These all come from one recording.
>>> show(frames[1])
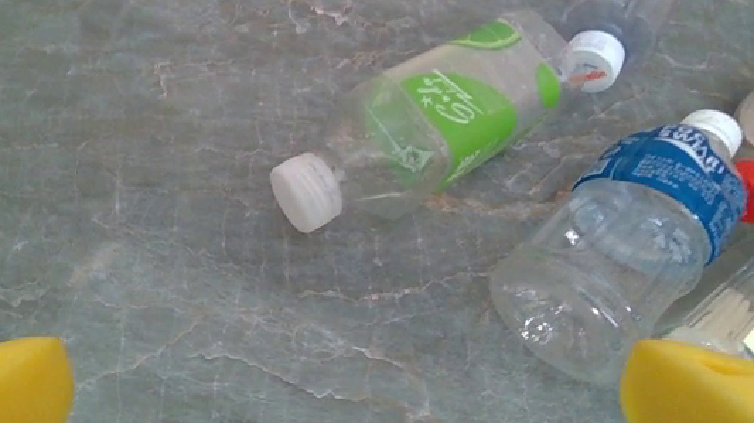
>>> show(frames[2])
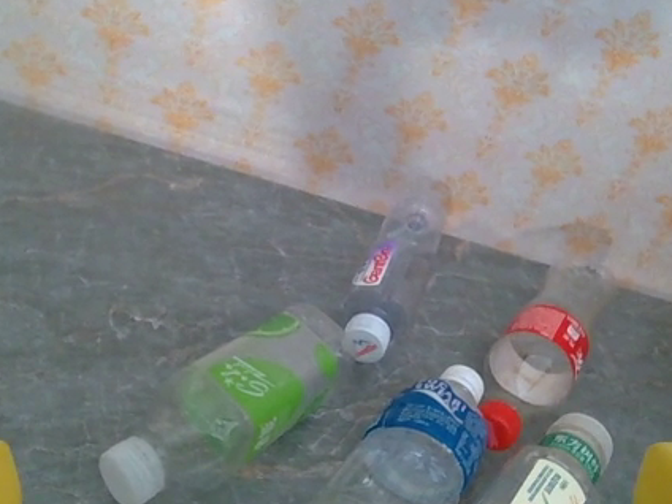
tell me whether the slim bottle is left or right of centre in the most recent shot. Left
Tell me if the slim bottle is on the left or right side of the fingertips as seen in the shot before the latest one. Right
